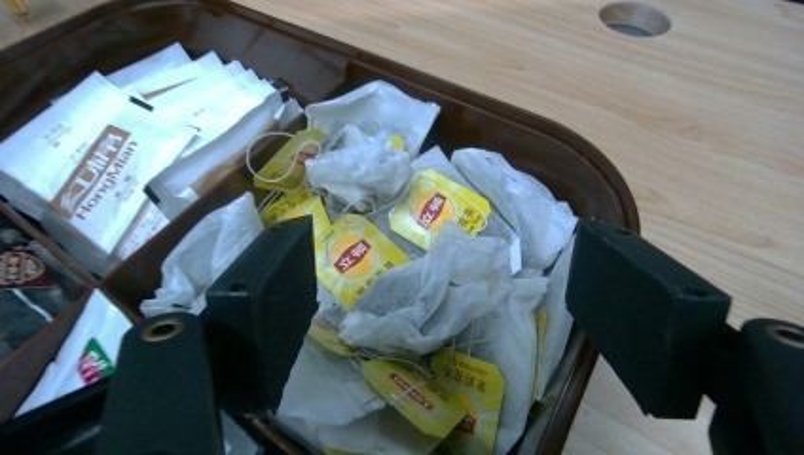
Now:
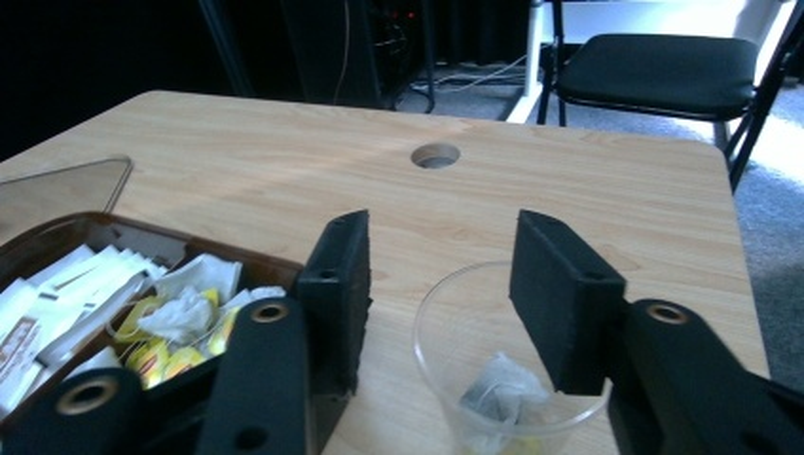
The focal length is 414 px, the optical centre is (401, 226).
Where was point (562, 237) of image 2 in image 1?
on the gripper
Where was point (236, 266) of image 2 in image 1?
[432, 107]
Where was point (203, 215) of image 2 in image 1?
hidden
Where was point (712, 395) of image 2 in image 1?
on the gripper
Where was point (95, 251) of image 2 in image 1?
[192, 56]
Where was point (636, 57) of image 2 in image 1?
out of view
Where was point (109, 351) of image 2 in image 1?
[248, 199]
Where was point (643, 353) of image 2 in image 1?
on the gripper
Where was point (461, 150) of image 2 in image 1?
[672, 19]
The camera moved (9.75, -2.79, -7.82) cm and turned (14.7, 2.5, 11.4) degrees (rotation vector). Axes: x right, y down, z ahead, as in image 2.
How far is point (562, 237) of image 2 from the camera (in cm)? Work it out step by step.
In image 1: it moves with the camera, so can't triangulate
Estimated depth ≈ 8.9 cm
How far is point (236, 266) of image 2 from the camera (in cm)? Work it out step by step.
In image 1: (432, 107)
Lens distortion: small
Corrected for the turn = (432, 107) rotated by (-14.7, -2.5, -11.4) degrees = (400, 214)
Disparity in x = 400 - 236 = 164 px
Pixels from centre = 400 - 401 = -1 px
Depth = (focal length · move right - pixels from centre · move ahead) / disparity = (414 · 9.75 - (-1) · (-7.82)) / 164 = (4036.5 - 7.82) / 164 = 4028.68 / 164 = 24.6 cm
